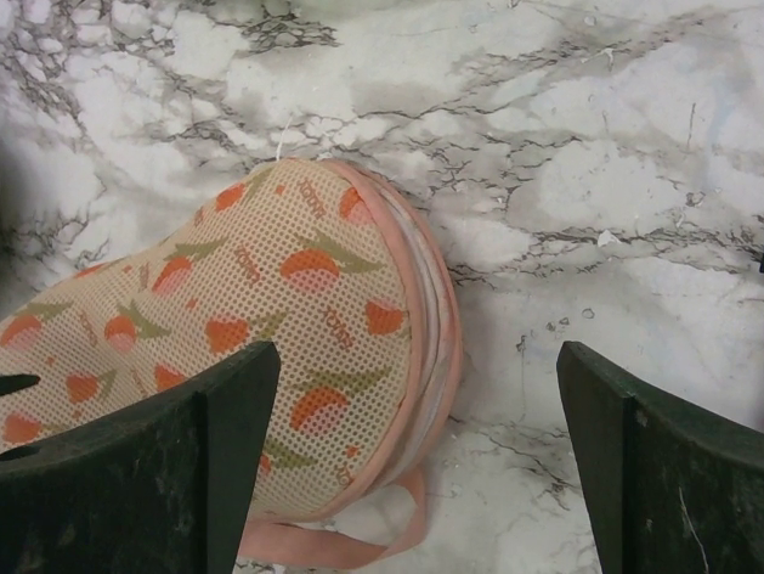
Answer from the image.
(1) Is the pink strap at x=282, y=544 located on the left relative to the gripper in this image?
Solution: yes
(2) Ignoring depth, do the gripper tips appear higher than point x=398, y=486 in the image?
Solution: yes
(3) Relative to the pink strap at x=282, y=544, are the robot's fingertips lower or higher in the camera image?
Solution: higher
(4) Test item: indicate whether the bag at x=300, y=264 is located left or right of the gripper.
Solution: left
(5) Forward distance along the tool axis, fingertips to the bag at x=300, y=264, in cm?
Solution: 9.3 centimetres
